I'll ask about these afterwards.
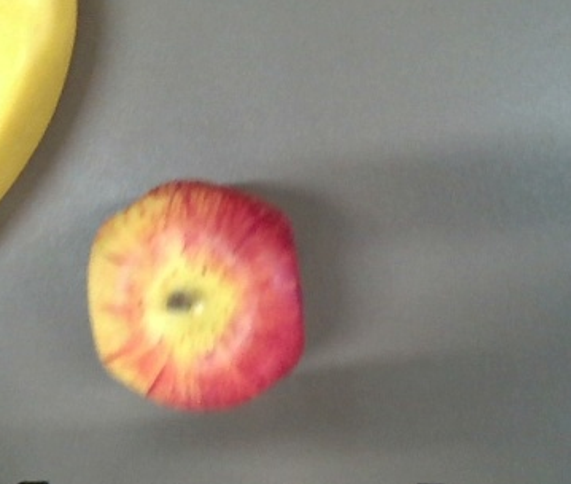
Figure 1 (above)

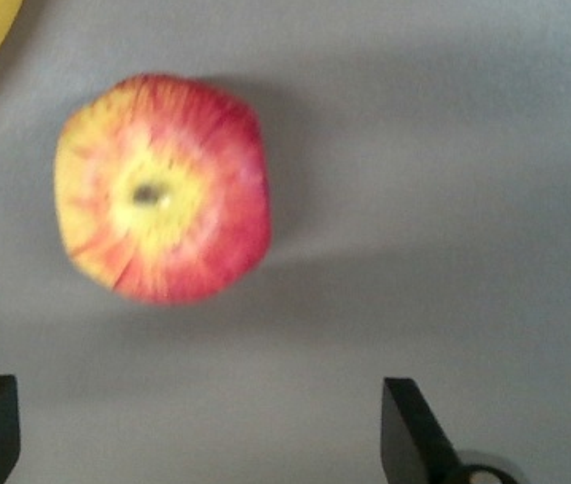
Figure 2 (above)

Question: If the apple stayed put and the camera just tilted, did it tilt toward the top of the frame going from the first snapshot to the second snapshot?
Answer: no

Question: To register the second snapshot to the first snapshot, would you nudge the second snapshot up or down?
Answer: down

